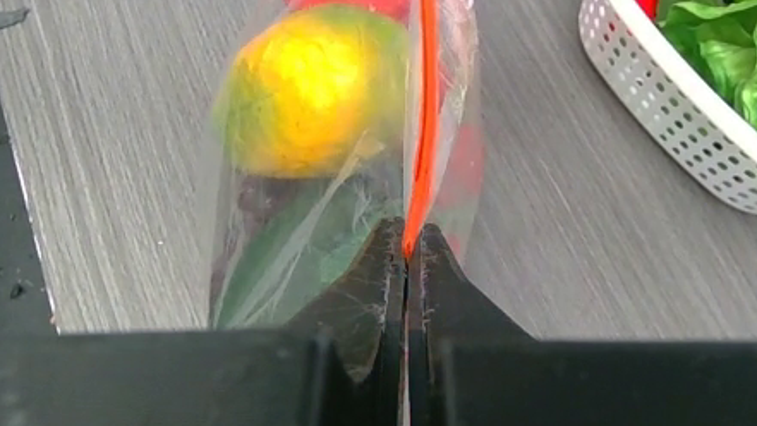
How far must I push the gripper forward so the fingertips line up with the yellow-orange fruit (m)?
about 0.088 m

